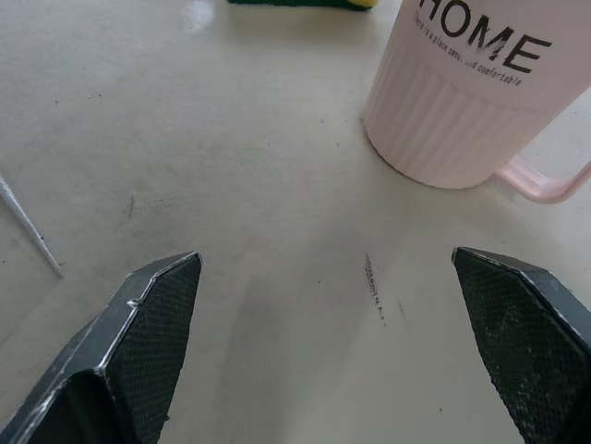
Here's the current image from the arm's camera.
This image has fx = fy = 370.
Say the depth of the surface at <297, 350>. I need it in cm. 11.5 cm or so.
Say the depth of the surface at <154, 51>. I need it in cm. 17.8 cm or so.
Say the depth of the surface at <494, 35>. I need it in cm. 10.9 cm or so.
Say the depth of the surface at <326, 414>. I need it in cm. 10.7 cm or so.
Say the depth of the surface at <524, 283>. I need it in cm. 7.2 cm or so.
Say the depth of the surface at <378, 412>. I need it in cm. 11.0 cm or so.
